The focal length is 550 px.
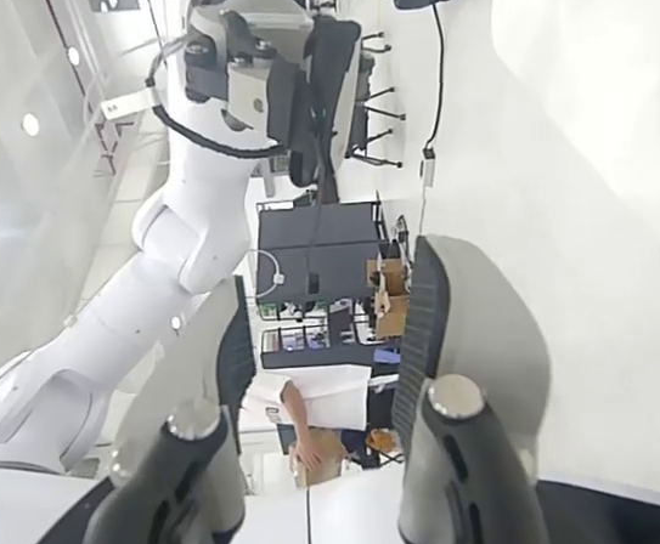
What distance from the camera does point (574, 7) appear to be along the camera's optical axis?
0.454m

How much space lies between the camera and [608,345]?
1679 mm

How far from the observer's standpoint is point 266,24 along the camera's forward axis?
25.0cm

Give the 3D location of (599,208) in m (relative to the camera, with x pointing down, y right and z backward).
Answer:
(-0.196, 0.830, -1.686)

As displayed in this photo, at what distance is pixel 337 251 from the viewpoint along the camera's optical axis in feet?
16.492

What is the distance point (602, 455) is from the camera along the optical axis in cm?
174.1

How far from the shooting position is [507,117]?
2.328 meters

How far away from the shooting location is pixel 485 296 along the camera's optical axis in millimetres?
107

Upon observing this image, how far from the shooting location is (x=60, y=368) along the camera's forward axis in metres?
0.609

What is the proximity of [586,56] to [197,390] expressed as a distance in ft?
1.507

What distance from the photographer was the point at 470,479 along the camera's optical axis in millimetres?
77

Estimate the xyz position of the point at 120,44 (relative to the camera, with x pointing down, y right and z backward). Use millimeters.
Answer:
(-2874, -2651, -6786)

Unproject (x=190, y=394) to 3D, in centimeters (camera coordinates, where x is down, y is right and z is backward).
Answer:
(2.1, -2.5, -9.5)
